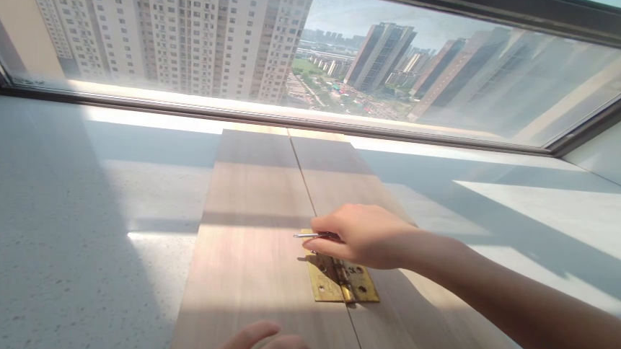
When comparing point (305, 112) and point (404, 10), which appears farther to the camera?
point (305, 112)

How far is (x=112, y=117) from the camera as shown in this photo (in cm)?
44.3

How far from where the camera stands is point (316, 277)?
28.9 cm

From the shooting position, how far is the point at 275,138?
53.5 centimetres

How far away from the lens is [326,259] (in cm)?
30.9

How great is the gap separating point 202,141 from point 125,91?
34.2 centimetres

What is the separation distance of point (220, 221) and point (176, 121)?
38.9 centimetres

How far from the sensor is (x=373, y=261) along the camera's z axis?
0.813 ft

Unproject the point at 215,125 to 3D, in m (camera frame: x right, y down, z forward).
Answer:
(-0.243, -0.167, 0.529)

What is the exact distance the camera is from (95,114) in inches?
17.34

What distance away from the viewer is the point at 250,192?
36.8cm

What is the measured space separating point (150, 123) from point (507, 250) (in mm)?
766

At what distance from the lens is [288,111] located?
71.0 cm

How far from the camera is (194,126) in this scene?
0.496m

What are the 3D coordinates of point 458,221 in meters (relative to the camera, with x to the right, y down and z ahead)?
(0.264, 0.107, 0.500)

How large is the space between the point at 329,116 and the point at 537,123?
84.4 centimetres

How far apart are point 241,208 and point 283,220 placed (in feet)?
0.214

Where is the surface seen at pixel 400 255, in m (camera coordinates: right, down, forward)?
(0.077, 0.093, 0.239)

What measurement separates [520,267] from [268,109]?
0.671 m

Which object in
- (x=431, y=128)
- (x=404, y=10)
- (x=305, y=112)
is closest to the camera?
(x=404, y=10)

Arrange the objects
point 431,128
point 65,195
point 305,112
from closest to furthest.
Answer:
1. point 65,195
2. point 305,112
3. point 431,128

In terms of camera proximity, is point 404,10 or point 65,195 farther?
point 404,10
